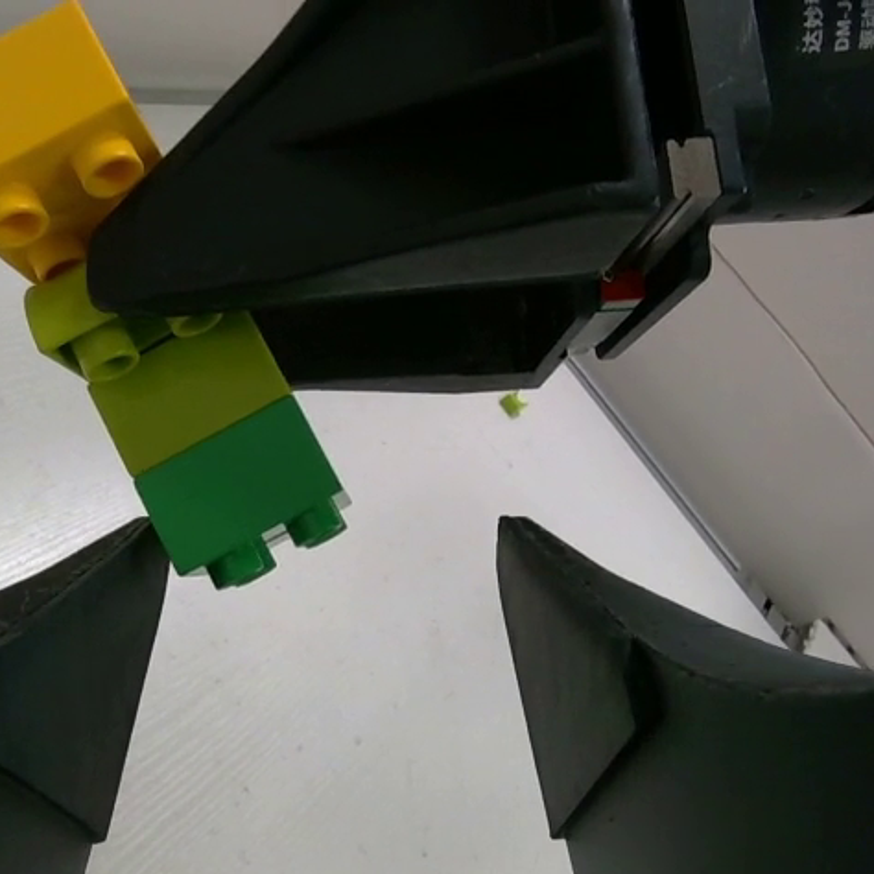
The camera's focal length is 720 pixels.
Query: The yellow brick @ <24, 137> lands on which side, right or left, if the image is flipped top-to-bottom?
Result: left
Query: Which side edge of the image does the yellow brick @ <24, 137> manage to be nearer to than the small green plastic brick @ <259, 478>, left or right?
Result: left
